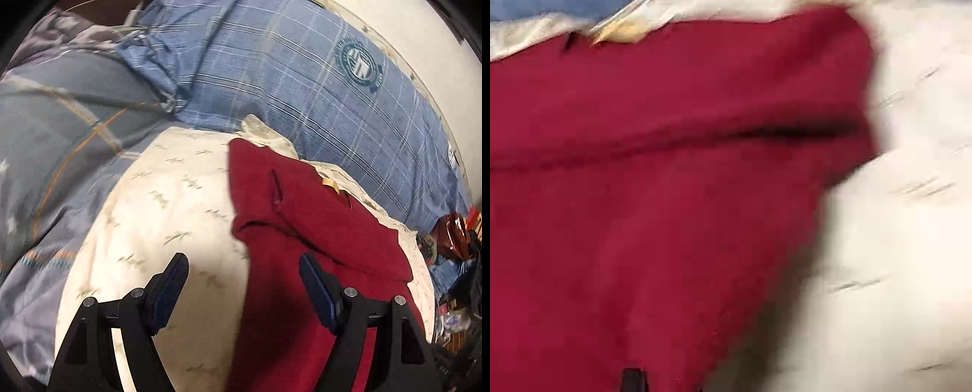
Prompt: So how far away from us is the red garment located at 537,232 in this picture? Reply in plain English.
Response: Approximately 19.0 cm.

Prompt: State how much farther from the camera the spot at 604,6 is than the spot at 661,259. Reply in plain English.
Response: 32.0 cm, approximately.

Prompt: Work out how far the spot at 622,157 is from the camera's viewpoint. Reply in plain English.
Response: About 21.3 cm.

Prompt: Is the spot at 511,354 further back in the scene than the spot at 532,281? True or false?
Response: False

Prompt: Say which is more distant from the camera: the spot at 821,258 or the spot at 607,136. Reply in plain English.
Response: The farther one is the spot at 607,136.

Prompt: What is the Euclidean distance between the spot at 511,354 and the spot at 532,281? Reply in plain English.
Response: It's about 3.5 cm.

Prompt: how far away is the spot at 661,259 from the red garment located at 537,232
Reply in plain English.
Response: I get 7.6 cm.

